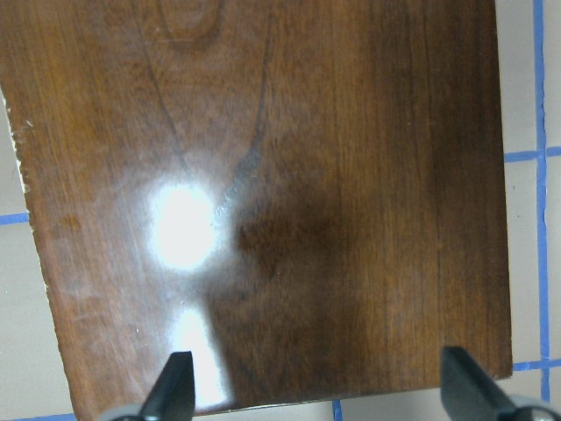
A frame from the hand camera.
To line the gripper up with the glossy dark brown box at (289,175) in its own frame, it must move 70 millimetres up.
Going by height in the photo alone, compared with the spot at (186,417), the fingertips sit higher.
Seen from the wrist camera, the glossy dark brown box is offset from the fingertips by 9 millimetres to the left.
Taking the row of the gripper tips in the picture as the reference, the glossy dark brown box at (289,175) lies above it.
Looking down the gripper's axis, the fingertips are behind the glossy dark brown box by 64 millimetres.
